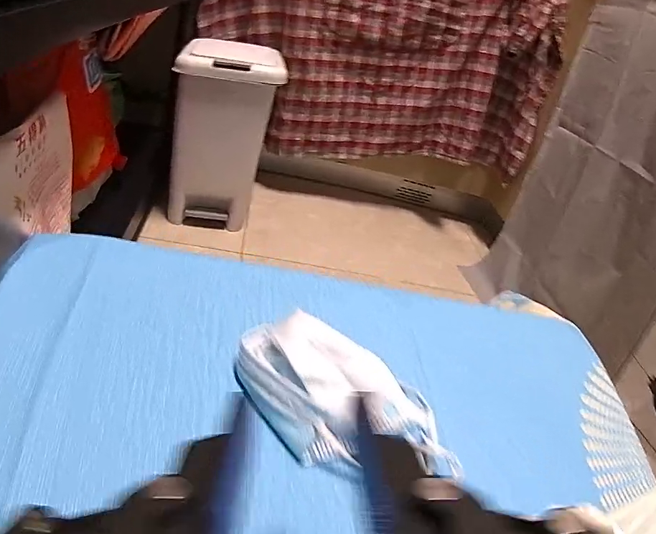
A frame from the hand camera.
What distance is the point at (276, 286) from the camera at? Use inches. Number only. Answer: 11.4
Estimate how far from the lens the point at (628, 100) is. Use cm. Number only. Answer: 63.1
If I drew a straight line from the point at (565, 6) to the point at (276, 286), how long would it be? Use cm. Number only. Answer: 97.5
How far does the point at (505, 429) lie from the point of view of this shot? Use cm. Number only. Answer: 24.5
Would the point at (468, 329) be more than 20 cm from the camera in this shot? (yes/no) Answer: Yes.
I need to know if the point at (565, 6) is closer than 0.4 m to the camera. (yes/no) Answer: No.
